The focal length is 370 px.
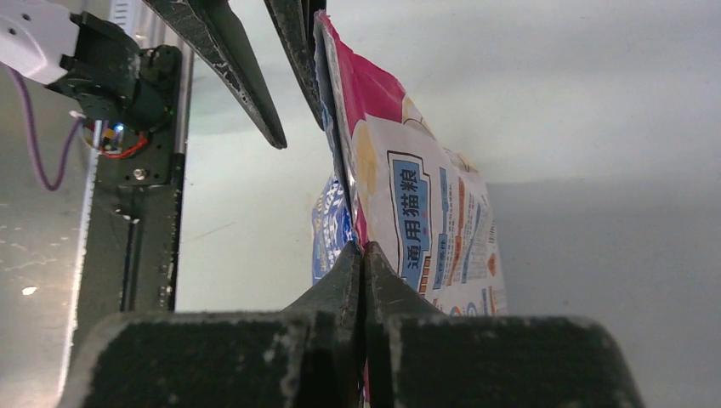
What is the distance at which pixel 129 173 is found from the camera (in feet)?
1.55

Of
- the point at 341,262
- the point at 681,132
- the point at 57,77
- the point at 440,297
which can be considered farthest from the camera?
the point at 681,132

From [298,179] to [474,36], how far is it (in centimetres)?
29.9

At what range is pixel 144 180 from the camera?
1.535 ft

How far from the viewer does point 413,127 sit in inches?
7.73

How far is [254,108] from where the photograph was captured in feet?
0.51

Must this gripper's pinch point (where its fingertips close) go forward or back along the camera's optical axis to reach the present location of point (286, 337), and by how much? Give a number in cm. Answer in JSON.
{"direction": "back", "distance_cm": 11.6}

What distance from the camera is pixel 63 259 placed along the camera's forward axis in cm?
46.0

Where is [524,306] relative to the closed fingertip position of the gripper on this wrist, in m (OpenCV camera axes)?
(0.180, 0.096, 0.257)

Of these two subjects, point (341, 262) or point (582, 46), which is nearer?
point (341, 262)

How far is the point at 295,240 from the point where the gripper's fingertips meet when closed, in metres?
0.31

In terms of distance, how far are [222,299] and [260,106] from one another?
0.34 meters

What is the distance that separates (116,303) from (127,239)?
0.08 m

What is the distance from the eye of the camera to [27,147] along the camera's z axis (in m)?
0.50

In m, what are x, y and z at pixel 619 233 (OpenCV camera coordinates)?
(0.292, 0.033, 0.415)

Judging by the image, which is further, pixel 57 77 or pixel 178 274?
pixel 178 274

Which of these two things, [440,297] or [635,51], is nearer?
[440,297]

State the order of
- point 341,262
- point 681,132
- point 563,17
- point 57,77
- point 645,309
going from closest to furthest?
point 341,262
point 57,77
point 645,309
point 681,132
point 563,17

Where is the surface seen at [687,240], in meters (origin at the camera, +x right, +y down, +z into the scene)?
(0.364, 0.041, 0.407)

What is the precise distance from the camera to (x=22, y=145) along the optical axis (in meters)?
0.50

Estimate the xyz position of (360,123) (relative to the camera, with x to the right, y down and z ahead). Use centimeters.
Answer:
(-0.1, -3.3, 14.9)

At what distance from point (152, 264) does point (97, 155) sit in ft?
0.58

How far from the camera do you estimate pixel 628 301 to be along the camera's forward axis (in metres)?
0.40

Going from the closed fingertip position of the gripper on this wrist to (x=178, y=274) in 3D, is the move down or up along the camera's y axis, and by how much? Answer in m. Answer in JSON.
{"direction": "down", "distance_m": 0.069}

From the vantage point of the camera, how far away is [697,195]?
16.40 inches

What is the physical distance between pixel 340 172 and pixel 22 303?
1.778 feet

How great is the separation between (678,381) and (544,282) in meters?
0.16
